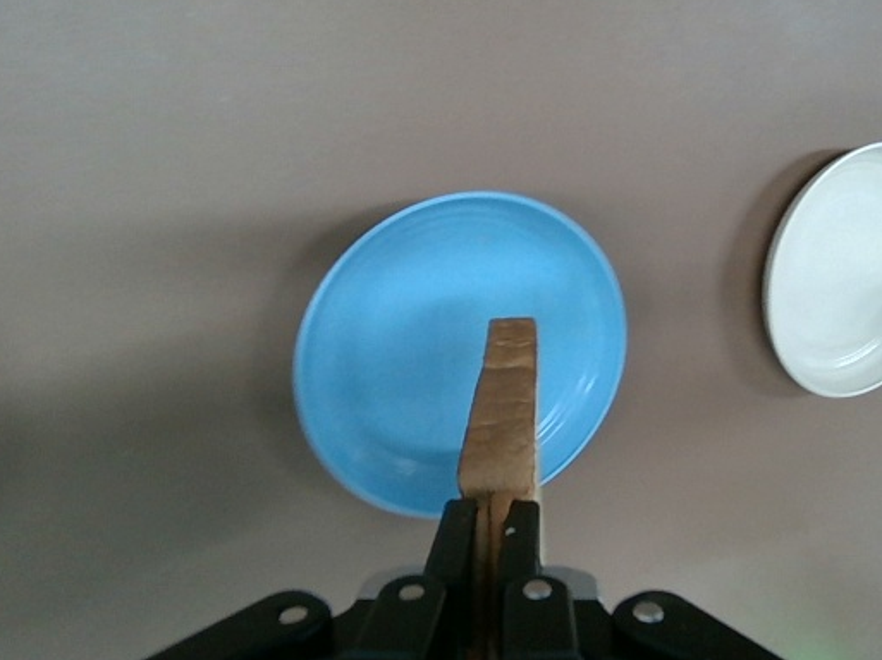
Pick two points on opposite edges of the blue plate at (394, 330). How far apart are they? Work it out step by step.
True size ≈ 20.1 cm
Opposite edges: (296, 401), (621, 298)
Apparent size = sqrt((621 - 296)^2 + (401 - 298)^2) = 341 px
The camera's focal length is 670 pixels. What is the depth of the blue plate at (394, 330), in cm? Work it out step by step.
Distance = focal length * true size / apparent size = 670 * 20.1 / 341 = 39.5 cm
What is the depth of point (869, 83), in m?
0.491
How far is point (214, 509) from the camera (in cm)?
37.3
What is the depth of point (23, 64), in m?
0.292
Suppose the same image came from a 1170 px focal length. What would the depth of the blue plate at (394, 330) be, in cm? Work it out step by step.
Distance = focal length * true size / apparent size = 1170 * 20.1 / 341 = 69.0 cm
